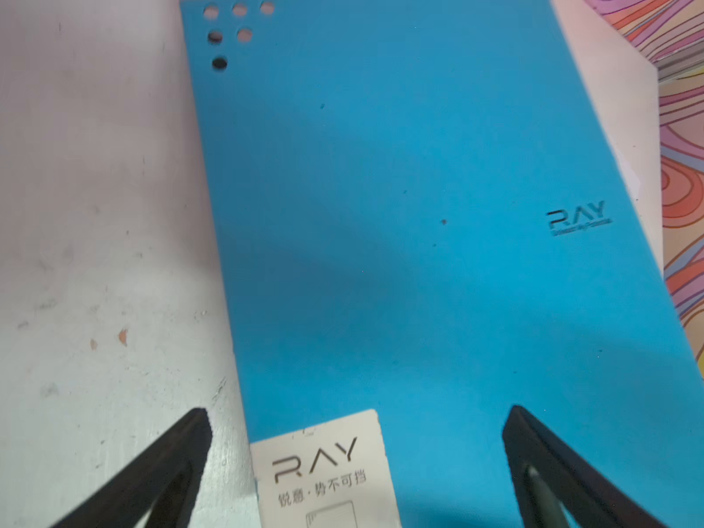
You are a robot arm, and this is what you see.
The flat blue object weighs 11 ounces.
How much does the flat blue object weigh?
11 ounces

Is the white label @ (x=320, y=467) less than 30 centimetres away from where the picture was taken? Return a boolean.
true

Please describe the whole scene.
A flat blue object with RAY printed on it and a cluster of small holes near one corner lies on a pale, marked surface. A white label with RAY and Chinese characters is at its lower end, and two dark gripper fingers reach in from the bottom. A colourful swirly pattern shows along the right side.

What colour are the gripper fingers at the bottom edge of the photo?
Black

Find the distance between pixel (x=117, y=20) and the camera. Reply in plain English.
Its depth is about 15.7 centimetres.

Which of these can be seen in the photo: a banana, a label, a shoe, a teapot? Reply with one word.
Label

